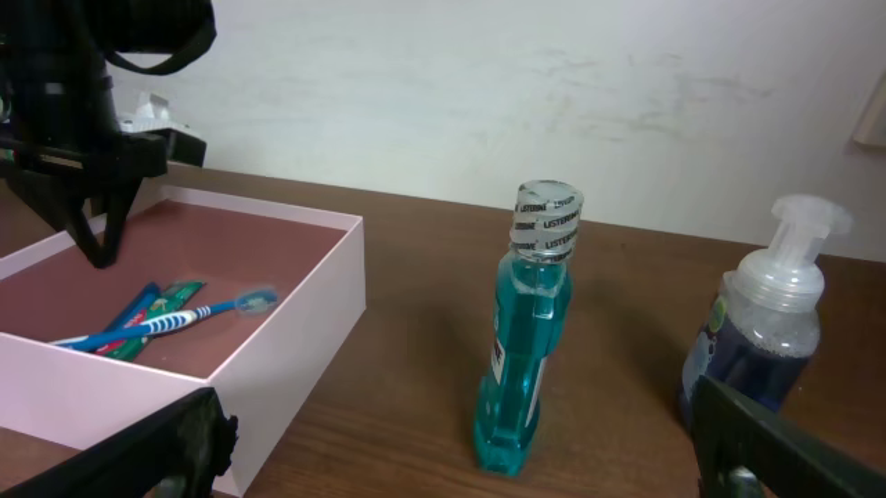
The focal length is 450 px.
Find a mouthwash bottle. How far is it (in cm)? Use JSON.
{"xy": [533, 282], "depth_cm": 21.2}
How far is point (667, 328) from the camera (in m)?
0.416
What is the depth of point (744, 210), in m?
0.565
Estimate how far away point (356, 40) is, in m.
0.566
